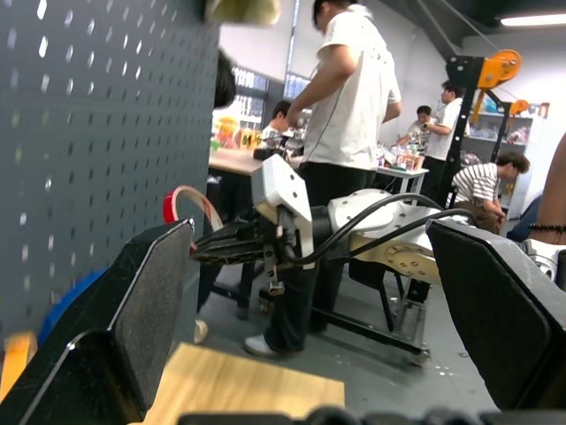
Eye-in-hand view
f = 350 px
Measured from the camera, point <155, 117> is 395 mm away.
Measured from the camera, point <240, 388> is 481 mm away.
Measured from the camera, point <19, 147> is 232 mm away.
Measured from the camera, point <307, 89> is 1181 mm away.
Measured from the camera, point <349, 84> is 1207 mm away.
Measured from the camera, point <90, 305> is 63 mm away.
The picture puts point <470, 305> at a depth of 85 mm.
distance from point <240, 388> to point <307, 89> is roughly 973 mm
